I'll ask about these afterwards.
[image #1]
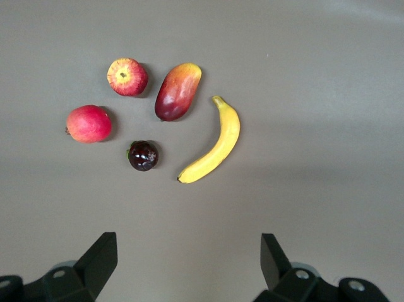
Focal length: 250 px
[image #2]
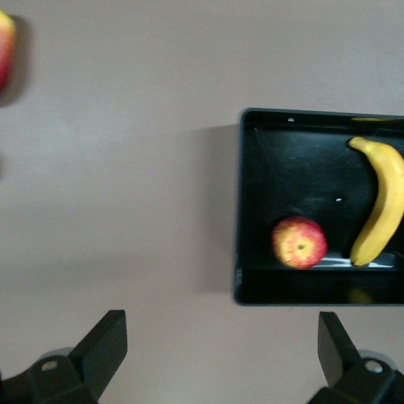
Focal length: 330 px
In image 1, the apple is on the left.
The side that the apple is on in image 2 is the right.
